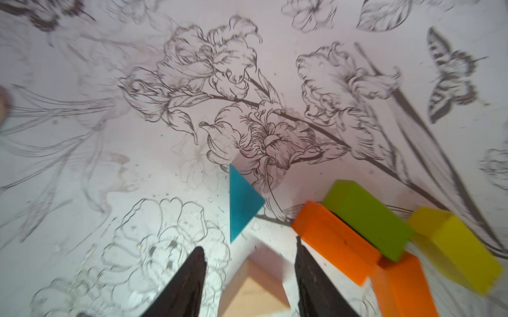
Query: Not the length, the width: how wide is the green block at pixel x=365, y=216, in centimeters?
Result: 3.1 cm.
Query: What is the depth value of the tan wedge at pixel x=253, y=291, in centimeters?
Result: 13.8 cm.
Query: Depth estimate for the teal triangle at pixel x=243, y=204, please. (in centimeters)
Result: 13.9 cm.
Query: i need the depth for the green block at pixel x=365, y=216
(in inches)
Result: 5.9 in.
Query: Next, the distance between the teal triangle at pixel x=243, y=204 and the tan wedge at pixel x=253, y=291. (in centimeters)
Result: 6.3 cm.
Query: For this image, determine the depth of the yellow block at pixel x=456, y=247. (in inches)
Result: 6.0 in.
